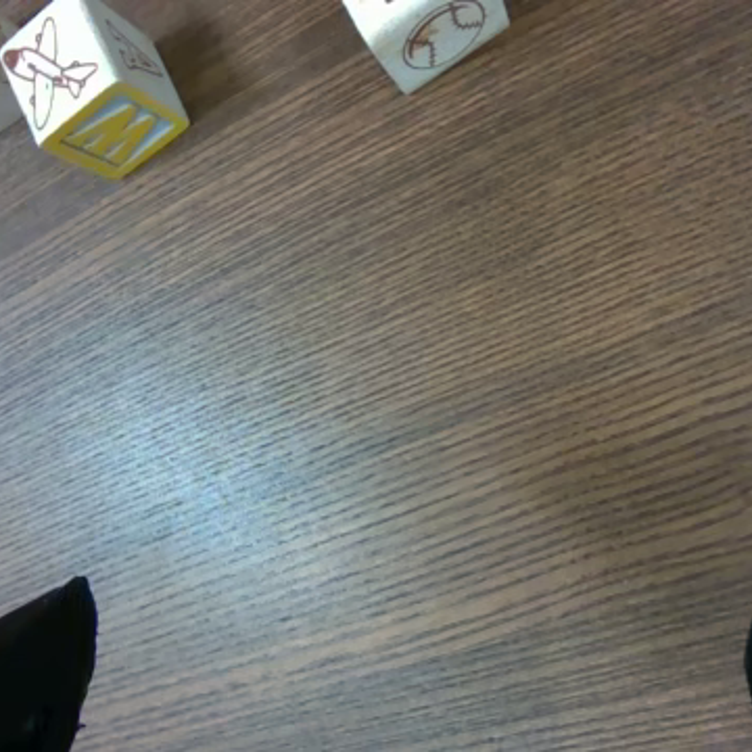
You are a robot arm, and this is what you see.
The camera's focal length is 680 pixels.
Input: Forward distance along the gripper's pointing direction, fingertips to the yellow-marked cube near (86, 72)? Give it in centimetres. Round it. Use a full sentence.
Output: Ignoring sideways offset, the yellow-marked cube near (86, 72) is ahead of the fingertips along the tool axis by 11 cm.
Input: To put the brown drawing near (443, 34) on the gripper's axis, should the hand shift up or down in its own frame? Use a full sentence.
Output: To aim directly at the brown drawing near (443, 34), the end effector must shift, in its own frame, up.
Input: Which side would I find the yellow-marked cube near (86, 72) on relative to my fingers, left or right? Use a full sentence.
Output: To grasp the yellow-marked cube near (86, 72), the jaws have to slide left.
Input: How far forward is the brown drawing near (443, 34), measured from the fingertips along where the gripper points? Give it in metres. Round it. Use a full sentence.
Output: Along where the gripper points, the separation between its tips and the brown drawing near (443, 34) is 0.10 m.
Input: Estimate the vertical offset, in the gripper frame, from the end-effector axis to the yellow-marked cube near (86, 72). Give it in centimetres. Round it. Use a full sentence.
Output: In the gripper's own frame, the vertical correction needed to align with the yellow-marked cube near (86, 72) is 7 cm up.
